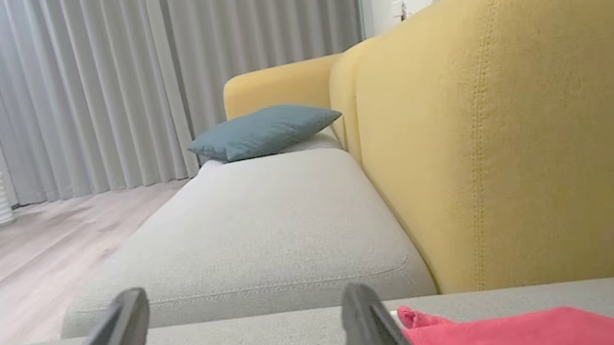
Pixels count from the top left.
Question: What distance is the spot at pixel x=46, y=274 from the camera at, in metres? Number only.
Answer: 1.92

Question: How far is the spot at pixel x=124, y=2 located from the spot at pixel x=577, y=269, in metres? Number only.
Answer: 3.76

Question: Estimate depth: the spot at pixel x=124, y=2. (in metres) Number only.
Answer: 3.67

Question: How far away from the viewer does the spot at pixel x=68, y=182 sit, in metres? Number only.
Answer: 3.88

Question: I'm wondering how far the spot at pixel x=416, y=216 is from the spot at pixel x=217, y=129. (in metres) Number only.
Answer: 1.33

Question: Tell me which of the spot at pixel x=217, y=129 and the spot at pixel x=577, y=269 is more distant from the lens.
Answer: spot at pixel x=217, y=129

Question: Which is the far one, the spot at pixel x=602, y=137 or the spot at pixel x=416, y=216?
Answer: spot at pixel x=416, y=216

